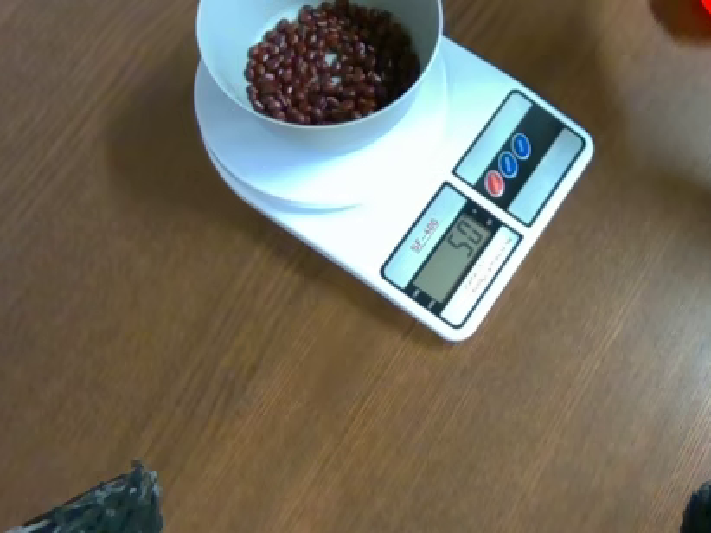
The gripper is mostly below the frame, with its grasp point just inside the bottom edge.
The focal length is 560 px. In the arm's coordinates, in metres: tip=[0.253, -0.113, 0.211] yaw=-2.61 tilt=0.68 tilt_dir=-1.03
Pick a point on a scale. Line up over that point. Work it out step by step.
Scale: at (542, 147)
Going straight down, the gripper lands at: (432, 464)
Error right in the picture ≈ 0.065 m
Error up in the picture ≈ 0.183 m
Picture right, in the arm's axes = (cos(yaw), sin(yaw)) = (cos(-2.61), sin(-2.61)) = (-0.862, -0.507)
Picture up, in the arm's axes = (-sin(yaw), cos(yaw)) = (0.507, -0.862)
Move = error right × picture right + error up × picture up = 0.065 × (-0.862, -0.507) + 0.183 × (0.507, -0.862) = (0.037, -0.191) m
Goal = tip + move = (0.253, -0.113) + (0.037, -0.191) = (0.290, -0.304) m
Length of the move = √(0.037² + (-0.191)²) = 0.195 m
Lined up to begin with (within 0.02 m)? 0.195 ≥ 0.02, so no
